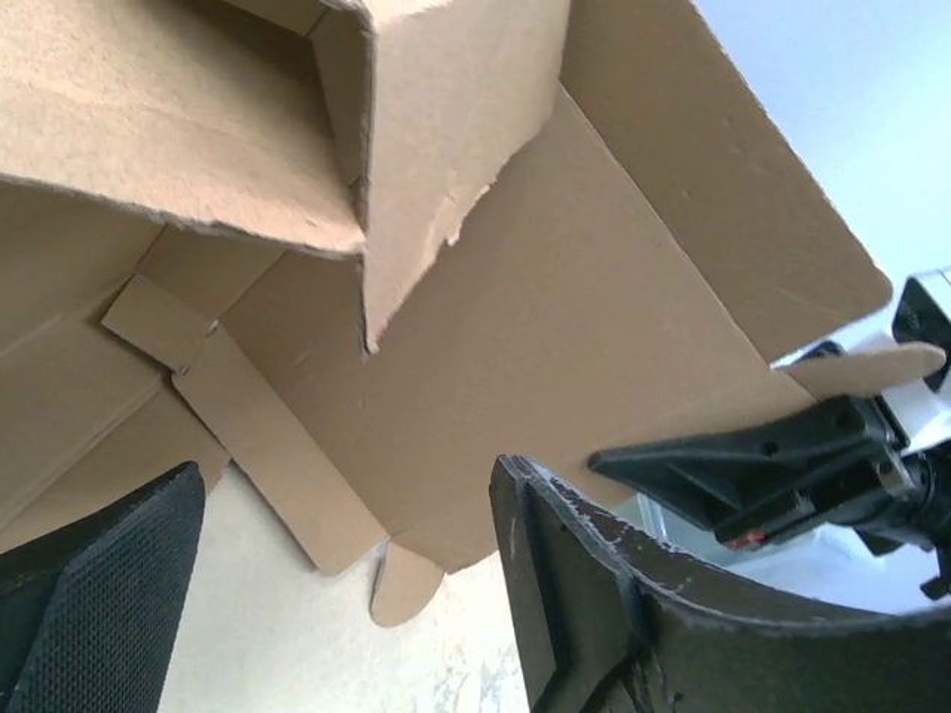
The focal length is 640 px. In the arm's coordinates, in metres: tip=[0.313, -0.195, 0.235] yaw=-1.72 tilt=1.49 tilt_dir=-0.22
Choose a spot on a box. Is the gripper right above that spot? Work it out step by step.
Box: pixel (204, 167)
Where the gripper would land: (43, 631)
Gap right in the image: about -0.065 m, ignoring height (the point only appears right of the landing spot because of the viewpoint)
Gap up in the image: about 0.010 m
Image right, in the arm's axes = (cos(yaw), sin(yaw)) = (cos(-1.72), sin(-1.72)) = (-0.149, -0.989)
Image up, in the arm's axes = (-sin(yaw), cos(yaw)) = (0.989, -0.149)
Move = gap right * image right + gap up * image up = -0.065 * (-0.149, -0.989) + 0.010 * (0.989, -0.149) = (0.020, 0.063) m
Goal = tip + move = (0.313, -0.195) + (0.020, 0.063) = (0.333, -0.132) m
Distance to move = sqrt(0.020^2 + 0.063^2) = 0.066 m
Lined up (within 0.02 m)? 0.066 >= 0.02, so no
